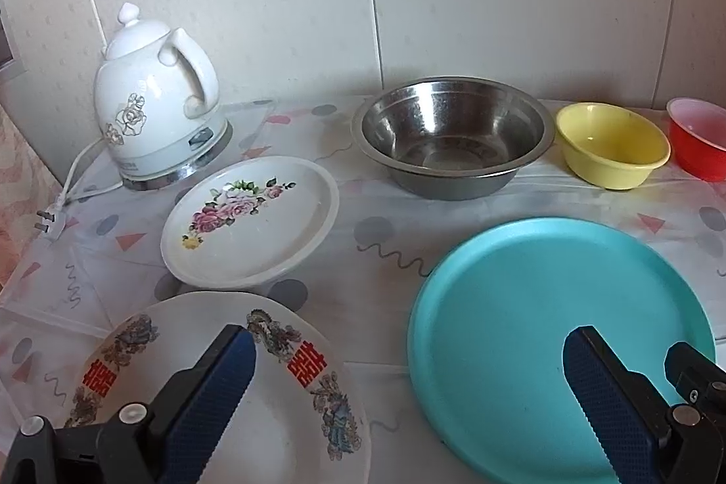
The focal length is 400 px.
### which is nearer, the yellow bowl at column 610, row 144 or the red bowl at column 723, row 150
The red bowl

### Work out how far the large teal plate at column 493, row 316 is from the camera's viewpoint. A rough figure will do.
25 centimeters

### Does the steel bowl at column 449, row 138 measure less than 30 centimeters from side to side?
Yes

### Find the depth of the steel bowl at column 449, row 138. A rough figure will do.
41 centimeters

